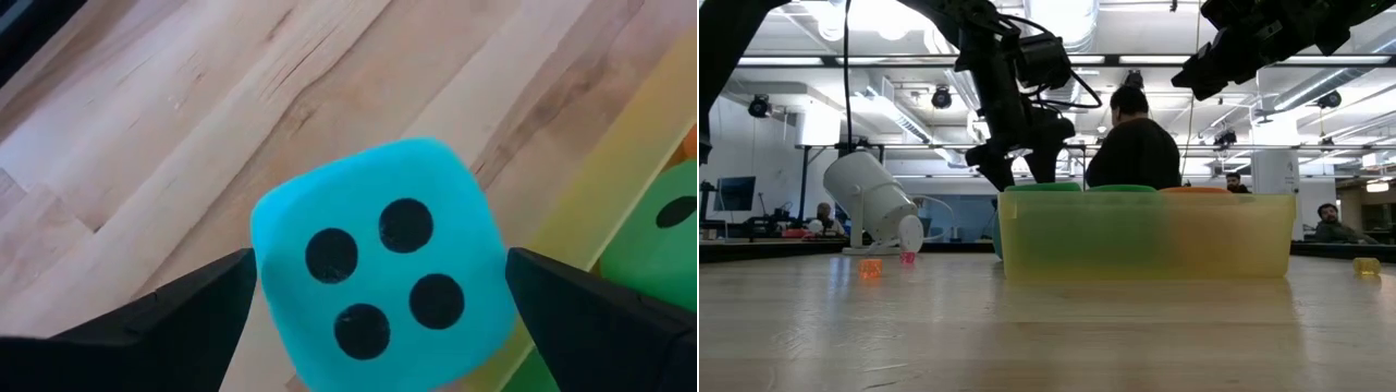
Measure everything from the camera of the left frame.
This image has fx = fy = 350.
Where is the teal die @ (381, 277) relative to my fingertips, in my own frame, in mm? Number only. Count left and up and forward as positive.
(1, -4, -3)
